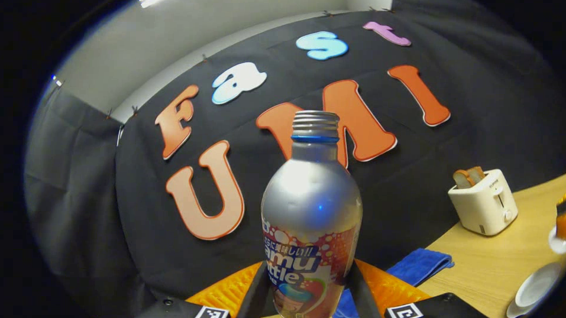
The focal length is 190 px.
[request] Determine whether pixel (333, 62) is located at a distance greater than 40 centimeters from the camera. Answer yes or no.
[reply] Yes
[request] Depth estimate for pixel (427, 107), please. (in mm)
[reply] About 479 millimeters from the camera.
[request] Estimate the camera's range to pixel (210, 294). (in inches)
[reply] Estimated at 3 inches.
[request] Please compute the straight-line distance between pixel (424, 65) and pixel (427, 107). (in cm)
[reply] About 26 centimeters.
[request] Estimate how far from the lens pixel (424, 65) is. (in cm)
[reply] I'd say 52 centimeters.
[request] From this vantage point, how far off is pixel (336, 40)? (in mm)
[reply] 683 millimeters from the camera.
